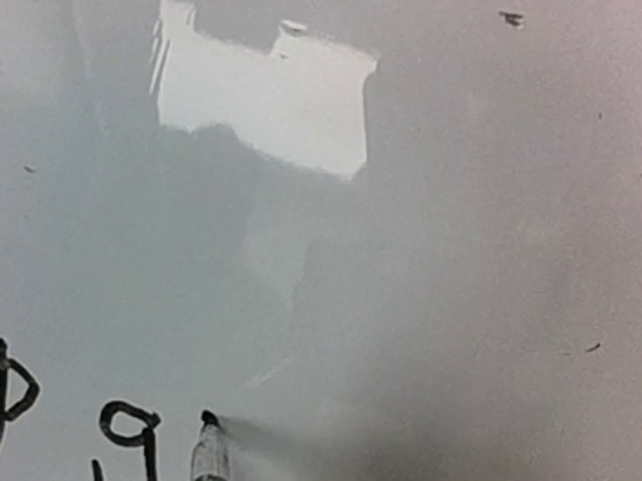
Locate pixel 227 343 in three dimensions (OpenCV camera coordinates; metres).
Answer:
(-0.021, 0.023, 0.137)

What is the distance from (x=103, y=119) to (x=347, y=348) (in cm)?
7.3

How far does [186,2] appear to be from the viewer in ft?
0.40

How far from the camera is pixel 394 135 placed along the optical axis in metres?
0.12

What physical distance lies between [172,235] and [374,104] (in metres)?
0.05

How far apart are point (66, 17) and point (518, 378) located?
126mm

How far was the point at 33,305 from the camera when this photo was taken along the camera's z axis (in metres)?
0.14

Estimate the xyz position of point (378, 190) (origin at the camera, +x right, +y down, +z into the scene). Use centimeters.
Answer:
(1.2, -1.0, 12.5)

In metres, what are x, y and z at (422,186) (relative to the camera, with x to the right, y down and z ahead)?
(0.020, -0.011, 0.124)

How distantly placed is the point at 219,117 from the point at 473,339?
7.0cm

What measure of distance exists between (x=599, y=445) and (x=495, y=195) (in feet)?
0.20

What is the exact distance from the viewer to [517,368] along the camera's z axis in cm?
12.8

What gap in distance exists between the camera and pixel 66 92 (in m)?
0.13

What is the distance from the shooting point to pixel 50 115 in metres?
0.13

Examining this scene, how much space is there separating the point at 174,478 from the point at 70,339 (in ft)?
0.14

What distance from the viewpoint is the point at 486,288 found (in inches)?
4.97

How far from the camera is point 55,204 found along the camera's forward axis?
0.14m

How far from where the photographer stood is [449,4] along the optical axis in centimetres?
11.6
